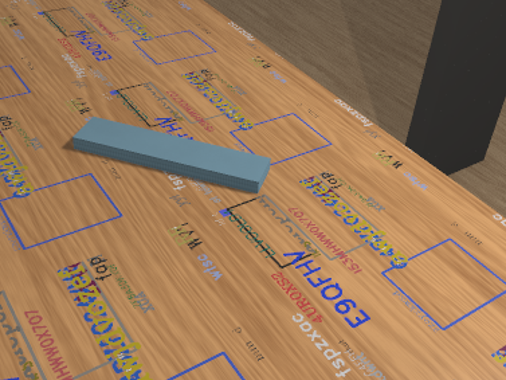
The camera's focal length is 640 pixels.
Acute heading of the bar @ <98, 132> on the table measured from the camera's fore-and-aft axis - 76°
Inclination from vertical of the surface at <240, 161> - 90°
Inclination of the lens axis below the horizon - 38°
